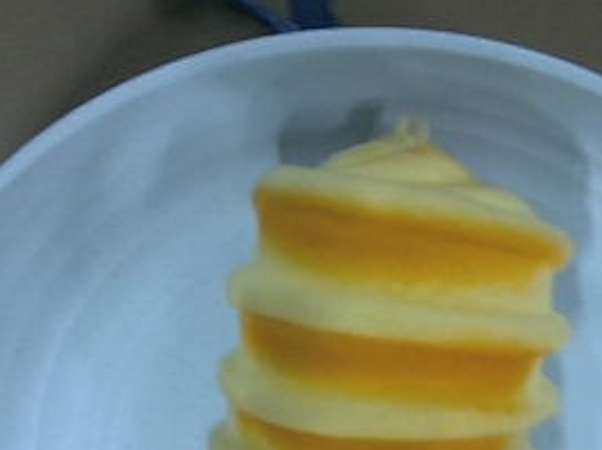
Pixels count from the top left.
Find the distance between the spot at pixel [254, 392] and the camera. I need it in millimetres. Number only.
180

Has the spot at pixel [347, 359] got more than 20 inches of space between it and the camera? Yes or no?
No

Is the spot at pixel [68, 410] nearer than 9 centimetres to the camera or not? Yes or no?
No

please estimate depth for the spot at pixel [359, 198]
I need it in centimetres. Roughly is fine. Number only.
17

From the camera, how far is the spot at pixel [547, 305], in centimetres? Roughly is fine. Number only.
18

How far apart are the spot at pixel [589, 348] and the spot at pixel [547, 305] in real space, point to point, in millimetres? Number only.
40

